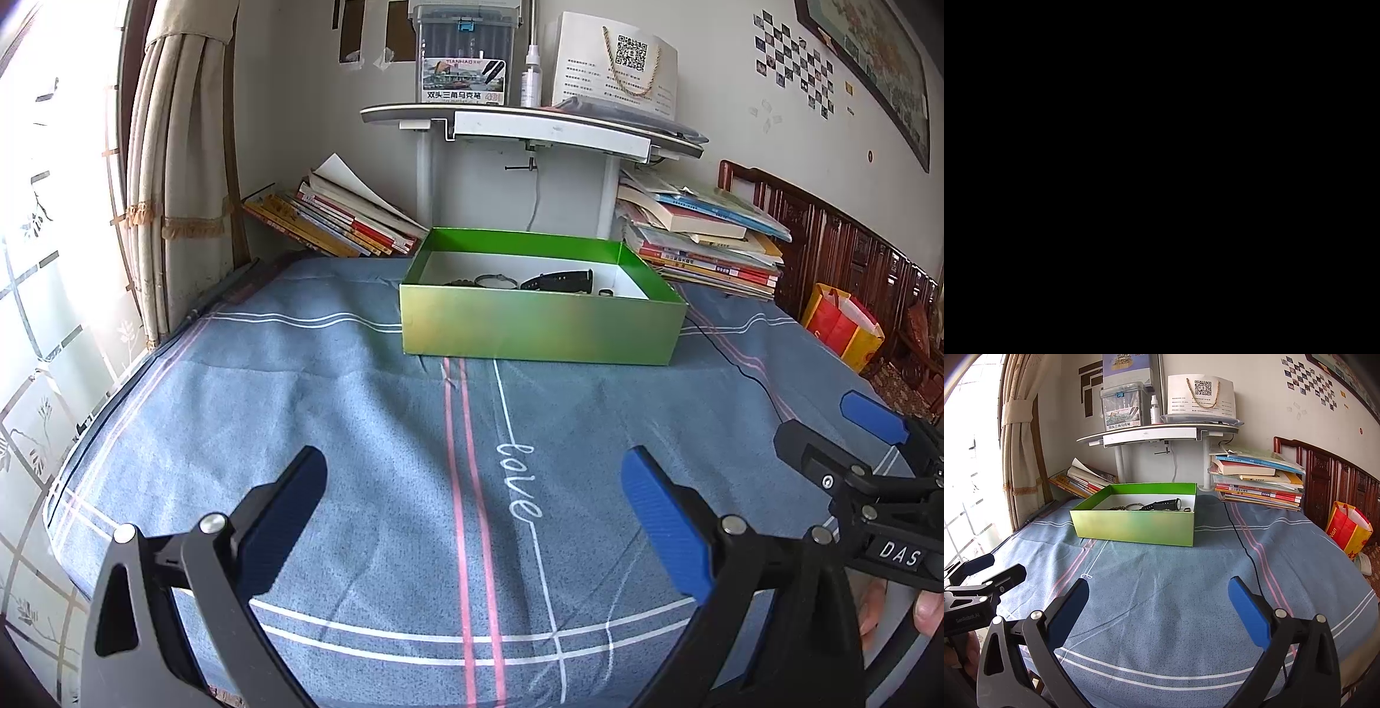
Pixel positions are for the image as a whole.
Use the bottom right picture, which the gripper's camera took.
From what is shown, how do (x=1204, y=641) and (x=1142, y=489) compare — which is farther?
(x=1142, y=489)

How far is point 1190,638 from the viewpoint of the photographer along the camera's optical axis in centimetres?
16.5

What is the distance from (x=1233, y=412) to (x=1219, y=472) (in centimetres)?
25.5

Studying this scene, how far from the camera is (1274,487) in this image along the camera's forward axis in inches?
16.09

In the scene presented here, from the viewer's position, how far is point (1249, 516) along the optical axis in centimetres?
40.7

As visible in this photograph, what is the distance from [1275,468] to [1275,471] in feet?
0.13

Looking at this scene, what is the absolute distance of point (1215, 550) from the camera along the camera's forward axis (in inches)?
12.00

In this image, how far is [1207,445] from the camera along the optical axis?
1.782ft

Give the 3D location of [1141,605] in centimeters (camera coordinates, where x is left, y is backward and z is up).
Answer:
(2.5, -21.4, -10.2)

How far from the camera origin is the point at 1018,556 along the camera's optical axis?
31.9 cm

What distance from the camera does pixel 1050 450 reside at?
0.56m

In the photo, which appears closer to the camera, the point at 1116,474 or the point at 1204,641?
the point at 1204,641

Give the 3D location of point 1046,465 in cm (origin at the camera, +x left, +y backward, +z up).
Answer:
(47.6, -54.9, 27.6)

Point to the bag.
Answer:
[1347, 531]

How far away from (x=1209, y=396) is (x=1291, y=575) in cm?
56.2

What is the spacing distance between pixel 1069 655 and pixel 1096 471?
0.71m

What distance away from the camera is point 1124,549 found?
1.081 ft

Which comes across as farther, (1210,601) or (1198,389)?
(1198,389)
